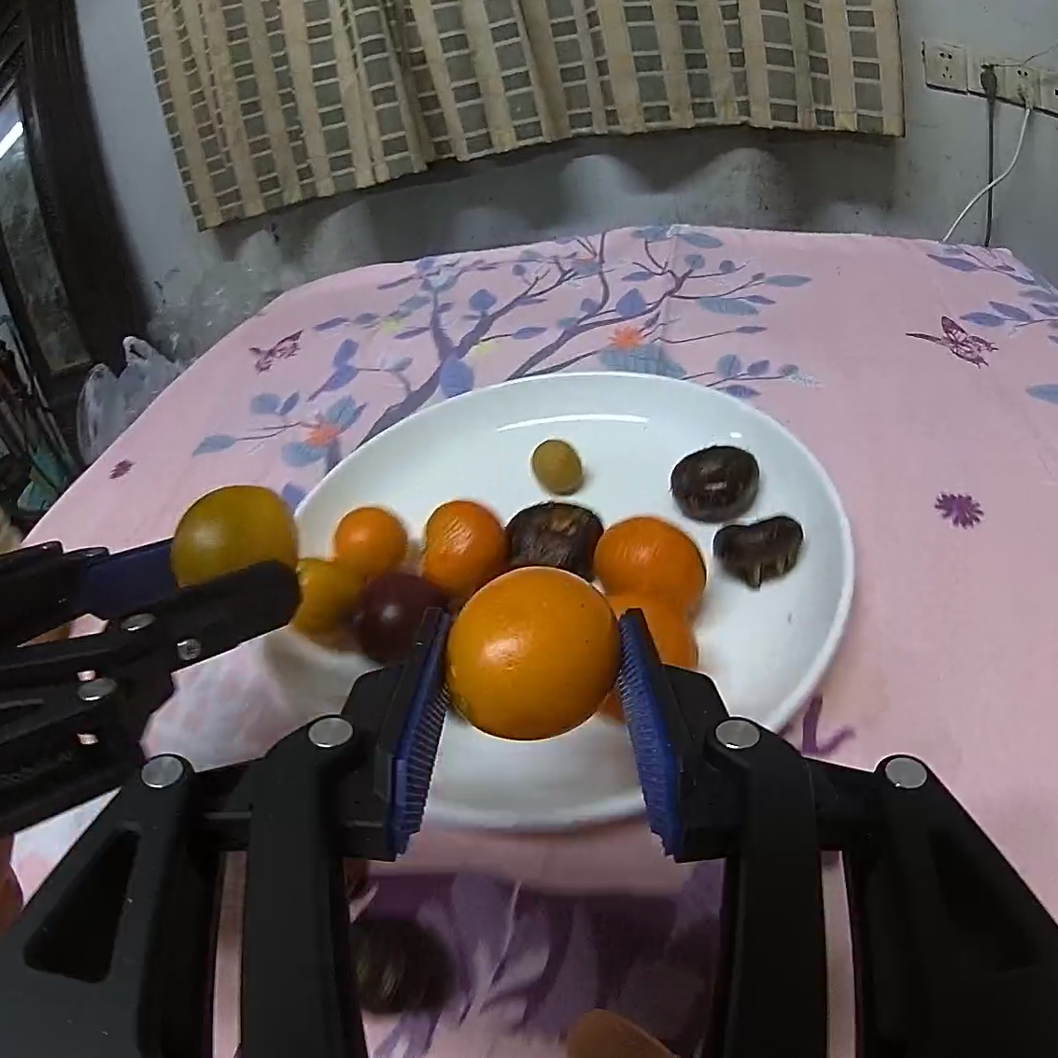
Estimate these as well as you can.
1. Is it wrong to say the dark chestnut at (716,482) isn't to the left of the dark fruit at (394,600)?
no
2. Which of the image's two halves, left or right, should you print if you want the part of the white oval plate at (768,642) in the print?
right
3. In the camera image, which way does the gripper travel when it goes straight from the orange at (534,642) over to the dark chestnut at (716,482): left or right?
right
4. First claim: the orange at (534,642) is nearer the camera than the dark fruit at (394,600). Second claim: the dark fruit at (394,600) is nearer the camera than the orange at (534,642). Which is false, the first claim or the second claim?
the second claim
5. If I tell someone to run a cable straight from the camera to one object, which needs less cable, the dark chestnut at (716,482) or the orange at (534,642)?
the orange
